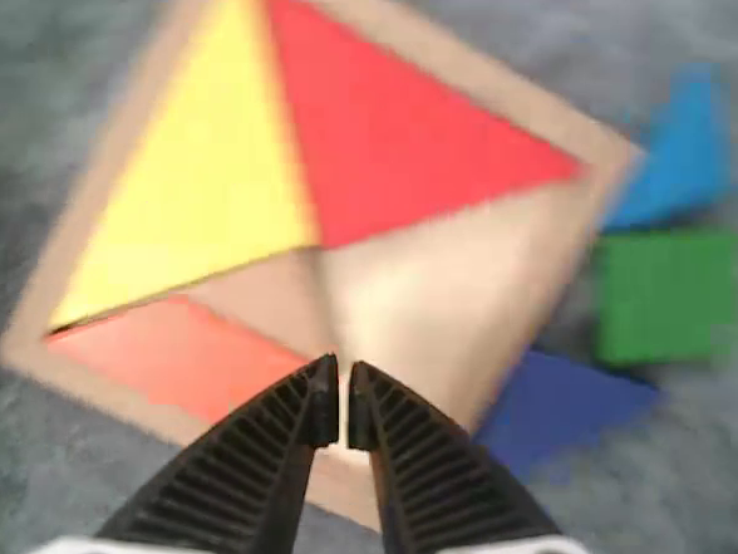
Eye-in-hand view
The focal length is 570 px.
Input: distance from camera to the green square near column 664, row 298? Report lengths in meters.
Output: 0.155 meters.
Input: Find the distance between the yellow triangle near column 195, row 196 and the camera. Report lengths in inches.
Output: 5.6 inches.
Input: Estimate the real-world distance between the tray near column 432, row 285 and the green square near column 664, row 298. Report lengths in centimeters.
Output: 6.2 centimeters.
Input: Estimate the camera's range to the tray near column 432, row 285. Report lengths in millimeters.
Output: 156 millimeters.
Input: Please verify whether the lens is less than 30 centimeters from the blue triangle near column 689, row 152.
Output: Yep.
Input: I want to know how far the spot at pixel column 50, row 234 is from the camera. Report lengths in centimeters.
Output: 15.3 centimeters.
